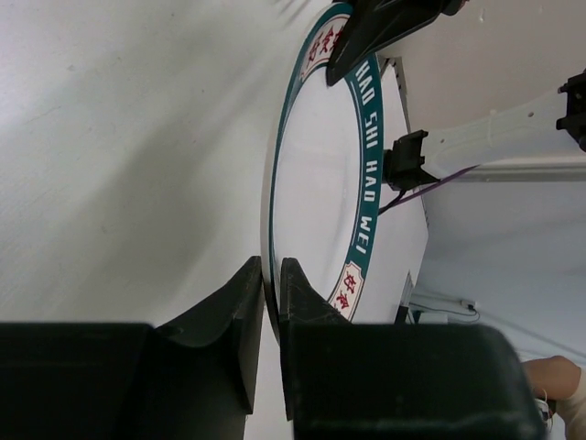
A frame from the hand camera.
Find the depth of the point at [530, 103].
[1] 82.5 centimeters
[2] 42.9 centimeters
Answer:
2
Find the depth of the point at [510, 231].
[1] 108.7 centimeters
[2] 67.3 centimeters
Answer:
1
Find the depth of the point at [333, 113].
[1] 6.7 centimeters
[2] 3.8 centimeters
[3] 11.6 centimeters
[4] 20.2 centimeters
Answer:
4
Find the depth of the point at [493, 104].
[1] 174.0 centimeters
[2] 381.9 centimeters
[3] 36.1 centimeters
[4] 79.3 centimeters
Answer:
4
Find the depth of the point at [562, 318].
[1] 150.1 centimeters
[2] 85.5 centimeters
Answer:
1
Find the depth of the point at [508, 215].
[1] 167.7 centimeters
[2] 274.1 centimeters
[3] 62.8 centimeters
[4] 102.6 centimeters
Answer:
4
